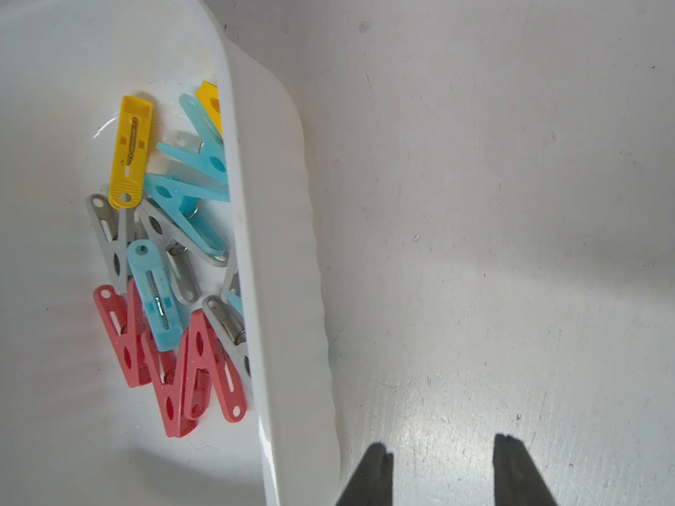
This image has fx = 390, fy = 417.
Q1. Please report the distance between the lens and pixel (228,95). Give it in inches.
A1. about 5.4in

Q2. please estimate depth for pixel (594,190)
Give it in inches.
A2. about 5.6in

Q3. Okay, pixel (531,4) versus pixel (81,119): which one's closer to the camera?
A3. pixel (531,4)

Q4. Compute the depth of pixel (170,6) in camera coordinates. Give it in inches.
A4. about 5.9in

Q5. I want the one farther from the camera, pixel (94,288) or pixel (449,473).
A5. pixel (94,288)

